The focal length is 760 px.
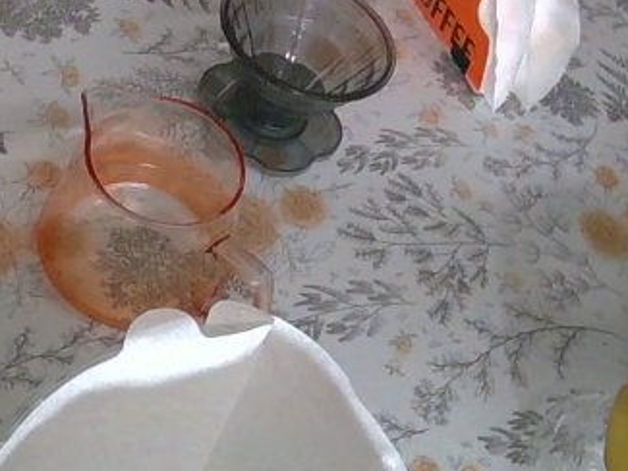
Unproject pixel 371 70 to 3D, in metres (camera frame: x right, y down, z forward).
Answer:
(0.034, -0.097, 0.443)

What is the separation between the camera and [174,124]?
0.37 meters

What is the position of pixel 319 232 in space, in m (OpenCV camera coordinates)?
(0.003, -0.002, 0.455)

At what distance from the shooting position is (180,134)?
0.38 metres

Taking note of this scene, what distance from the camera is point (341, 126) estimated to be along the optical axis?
1.624 feet

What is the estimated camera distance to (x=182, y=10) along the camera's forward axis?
1.684ft

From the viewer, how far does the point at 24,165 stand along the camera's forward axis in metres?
0.41

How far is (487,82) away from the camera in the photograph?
1.832 feet

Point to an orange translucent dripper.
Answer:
[145, 215]

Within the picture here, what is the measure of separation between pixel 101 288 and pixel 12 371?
5.9 centimetres

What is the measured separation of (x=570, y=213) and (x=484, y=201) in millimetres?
67

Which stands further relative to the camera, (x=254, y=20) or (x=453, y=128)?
(x=453, y=128)

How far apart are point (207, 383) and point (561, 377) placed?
32.5cm

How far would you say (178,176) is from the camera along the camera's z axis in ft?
1.37

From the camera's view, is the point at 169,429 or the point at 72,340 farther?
the point at 72,340

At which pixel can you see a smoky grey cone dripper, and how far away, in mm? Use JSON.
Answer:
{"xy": [304, 51], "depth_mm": 458}

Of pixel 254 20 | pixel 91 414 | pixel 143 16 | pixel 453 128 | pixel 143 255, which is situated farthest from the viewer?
pixel 453 128

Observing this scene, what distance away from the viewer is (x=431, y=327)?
44.9 cm

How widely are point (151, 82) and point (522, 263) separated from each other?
263mm
